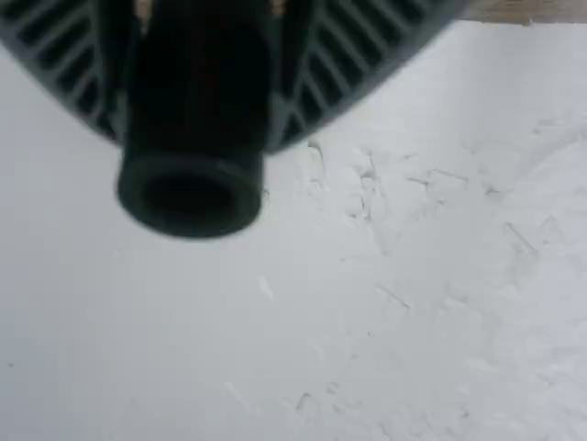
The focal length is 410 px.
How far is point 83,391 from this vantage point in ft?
0.913

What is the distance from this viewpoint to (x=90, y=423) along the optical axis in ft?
0.918

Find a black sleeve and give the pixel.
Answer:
(191, 188)

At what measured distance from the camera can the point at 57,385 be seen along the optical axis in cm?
27.9

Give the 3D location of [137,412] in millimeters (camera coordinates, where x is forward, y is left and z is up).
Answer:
(277, 111, -128)

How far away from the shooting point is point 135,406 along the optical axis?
27.7 centimetres

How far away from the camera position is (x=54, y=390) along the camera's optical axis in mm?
280

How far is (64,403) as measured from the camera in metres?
0.280

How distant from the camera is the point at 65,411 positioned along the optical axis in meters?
0.280

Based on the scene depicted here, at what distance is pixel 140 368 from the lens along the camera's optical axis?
0.275 metres
